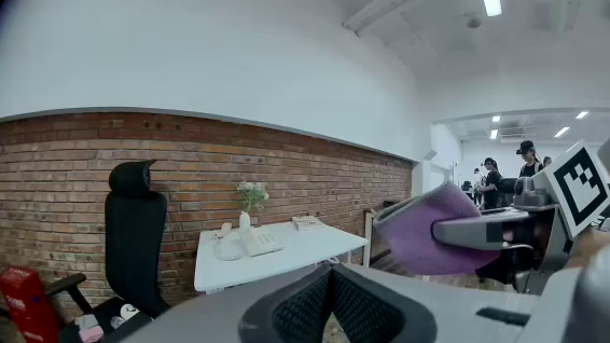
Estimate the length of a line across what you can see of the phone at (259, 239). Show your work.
True size ≈ 15.4 cm
Edge pixels: (242, 244), (275, 236)
Size in the image = √((275 − 242)² + (244 − 236)²) = 34 px
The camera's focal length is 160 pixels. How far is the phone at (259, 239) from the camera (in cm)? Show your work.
Depth = focal length × true size / size in the image = 160 × 15.4 / 34 = 72.5 cm
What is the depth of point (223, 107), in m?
0.775
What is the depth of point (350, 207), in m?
1.665
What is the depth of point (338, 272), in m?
0.096
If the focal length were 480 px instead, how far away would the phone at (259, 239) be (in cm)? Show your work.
Depth = focal length × true size / size in the image = 480 × 15.4 / 34 = 217.4 cm
